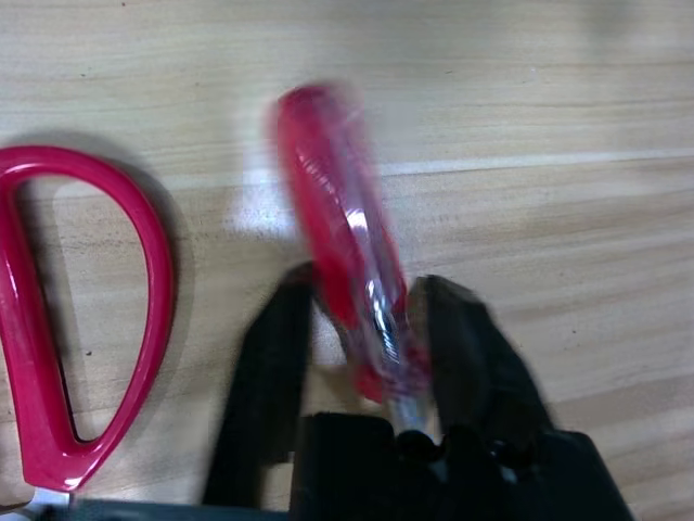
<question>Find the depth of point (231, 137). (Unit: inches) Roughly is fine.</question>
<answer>5 in</answer>
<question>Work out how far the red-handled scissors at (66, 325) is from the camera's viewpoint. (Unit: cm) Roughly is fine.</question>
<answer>11 cm</answer>
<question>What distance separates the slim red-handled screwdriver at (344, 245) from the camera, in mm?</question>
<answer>111 mm</answer>
